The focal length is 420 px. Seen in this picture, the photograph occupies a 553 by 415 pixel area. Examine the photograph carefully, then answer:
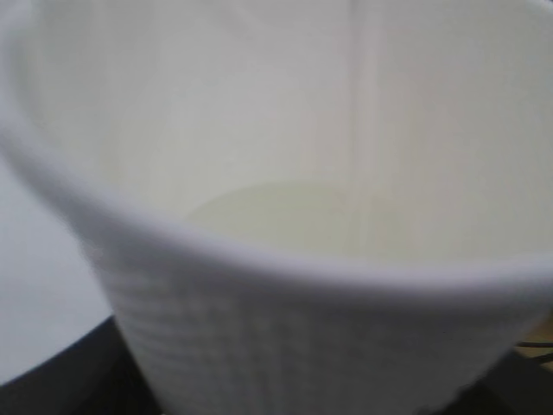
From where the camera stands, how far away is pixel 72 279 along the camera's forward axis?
31.6cm

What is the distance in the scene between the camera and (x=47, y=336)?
0.276 meters

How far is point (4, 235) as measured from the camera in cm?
35.1

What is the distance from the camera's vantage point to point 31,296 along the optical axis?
30.2cm

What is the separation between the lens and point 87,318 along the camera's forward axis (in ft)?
0.947

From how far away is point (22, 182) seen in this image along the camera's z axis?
40.2 cm

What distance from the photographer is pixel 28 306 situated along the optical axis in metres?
0.295

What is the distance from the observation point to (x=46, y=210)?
37.9cm

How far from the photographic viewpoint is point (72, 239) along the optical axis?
35.0cm
